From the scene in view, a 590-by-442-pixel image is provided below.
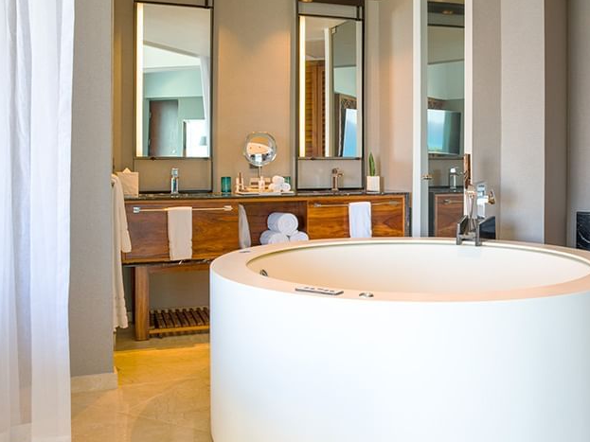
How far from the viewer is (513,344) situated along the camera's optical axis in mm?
1891

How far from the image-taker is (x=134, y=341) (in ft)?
13.7

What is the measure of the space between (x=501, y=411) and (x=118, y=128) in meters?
3.28

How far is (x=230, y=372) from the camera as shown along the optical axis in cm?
232

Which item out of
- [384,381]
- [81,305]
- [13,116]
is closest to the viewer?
[384,381]

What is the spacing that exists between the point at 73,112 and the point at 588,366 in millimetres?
2460

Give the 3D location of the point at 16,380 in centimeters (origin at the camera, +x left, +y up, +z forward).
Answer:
(99, -57, 255)

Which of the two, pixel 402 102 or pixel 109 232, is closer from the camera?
pixel 109 232

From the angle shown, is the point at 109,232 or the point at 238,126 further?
the point at 238,126

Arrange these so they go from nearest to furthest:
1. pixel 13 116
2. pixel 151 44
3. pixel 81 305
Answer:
pixel 13 116, pixel 81 305, pixel 151 44

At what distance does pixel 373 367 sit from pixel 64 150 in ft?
4.15

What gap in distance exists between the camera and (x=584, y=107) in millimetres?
4673

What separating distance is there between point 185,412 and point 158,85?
232 cm

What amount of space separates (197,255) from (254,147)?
0.94 meters

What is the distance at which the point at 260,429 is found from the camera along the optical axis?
2.18m

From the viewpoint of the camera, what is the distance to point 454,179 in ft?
13.7

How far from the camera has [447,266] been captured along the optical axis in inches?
128

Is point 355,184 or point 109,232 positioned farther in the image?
point 355,184

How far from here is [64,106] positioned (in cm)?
236

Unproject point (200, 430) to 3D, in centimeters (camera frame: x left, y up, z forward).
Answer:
(37, -82, 274)

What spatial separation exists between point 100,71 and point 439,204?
221 centimetres

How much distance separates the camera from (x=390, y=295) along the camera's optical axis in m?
1.95

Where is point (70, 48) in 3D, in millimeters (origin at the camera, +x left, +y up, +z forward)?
(758, 586, 2363)
